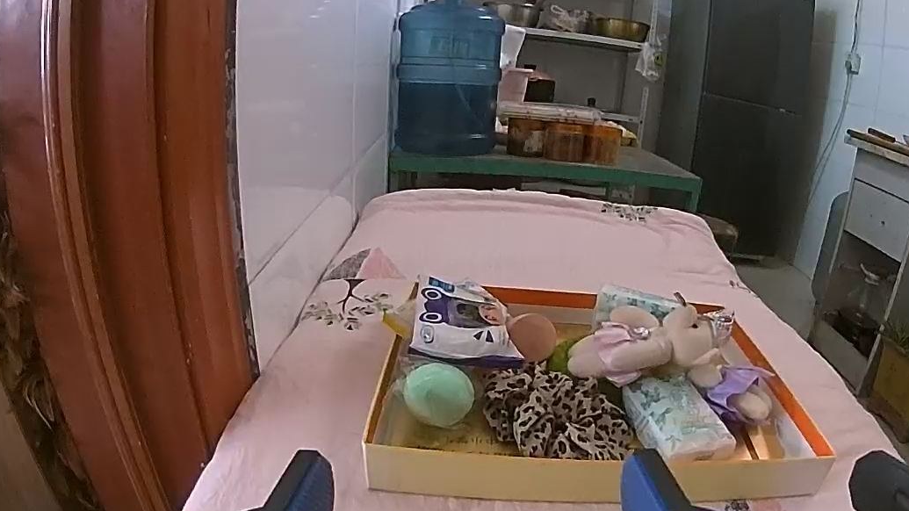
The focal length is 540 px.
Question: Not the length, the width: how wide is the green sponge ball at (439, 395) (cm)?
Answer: I'd put it at 4.7 cm.

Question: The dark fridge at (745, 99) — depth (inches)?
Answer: 80.1 in, roughly.

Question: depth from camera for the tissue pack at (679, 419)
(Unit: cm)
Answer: 32.3 cm from the camera.

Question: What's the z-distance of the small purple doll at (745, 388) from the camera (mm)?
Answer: The camera is 340 mm from the small purple doll at (745, 388).

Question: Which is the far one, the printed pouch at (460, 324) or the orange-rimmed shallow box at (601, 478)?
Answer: I think the printed pouch.

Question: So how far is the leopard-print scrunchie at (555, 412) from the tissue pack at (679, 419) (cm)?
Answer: Around 8.0 cm, point to point.

